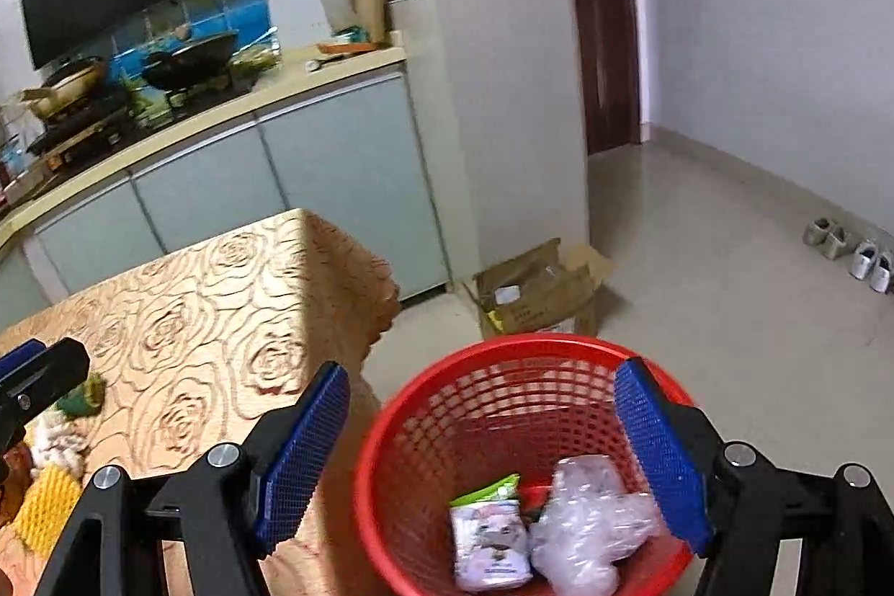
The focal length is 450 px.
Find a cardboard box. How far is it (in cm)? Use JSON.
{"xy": [548, 287], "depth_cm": 105.0}
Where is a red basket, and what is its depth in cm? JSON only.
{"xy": [520, 404], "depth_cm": 33.2}
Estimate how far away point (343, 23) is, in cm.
130.2
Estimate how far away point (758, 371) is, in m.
0.985
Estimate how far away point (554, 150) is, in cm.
102.0
